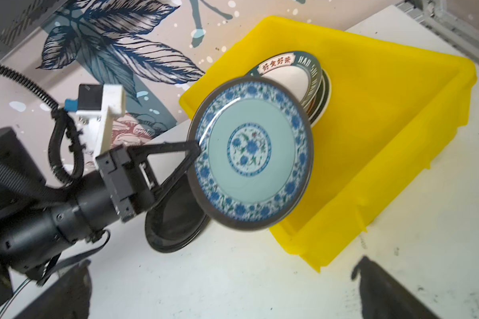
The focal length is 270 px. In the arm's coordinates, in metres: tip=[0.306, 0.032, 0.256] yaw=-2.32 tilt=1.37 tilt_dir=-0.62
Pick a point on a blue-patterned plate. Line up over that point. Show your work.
Blue-patterned plate: at (249, 127)
Where the gripper would land: below the image
Error right in the image ≈ -0.025 m
Error up in the image ≈ 0.181 m
Image right, in the arm's axes = (cos(yaw), sin(yaw)) = (cos(-2.32), sin(-2.32)) = (-0.681, -0.732)
Image up, in the arm's axes = (-sin(yaw), cos(yaw)) = (0.732, -0.681)
Move = error right × image right + error up × image up = -0.025 × (-0.681, -0.732) + 0.181 × (0.732, -0.681) = (0.150, -0.105) m
Target = tip + move = (0.306, 0.032) + (0.150, -0.105) = (0.456, -0.073) m
Distance to move = √(0.150² + (-0.105)²) = 0.183 m
Already lined up (within 0.02 m)? 0.183 ≥ 0.02, so no
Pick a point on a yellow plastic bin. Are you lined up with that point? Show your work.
Yellow plastic bin: at (399, 96)
Where the gripper would land: below the image
Error right in the image ≈ 0.140 m
Error up in the image ≈ 0.244 m
Image right, in the arm's axes = (cos(yaw), sin(yaw)) = (cos(-2.32), sin(-2.32)) = (-0.681, -0.732)
Image up, in the arm's axes = (-sin(yaw), cos(yaw)) = (0.732, -0.681)
Move = error right × image right + error up × image up = 0.140 × (-0.681, -0.732) + 0.244 × (0.732, -0.681) = (0.083, -0.269) m
Target = tip + move = (0.306, 0.032) + (0.083, -0.269) = (0.389, -0.237) m
Distance to move = √(0.083² + (-0.269)²) = 0.282 m
Lined up (within 0.02 m)? 0.282 ≥ 0.02, so no
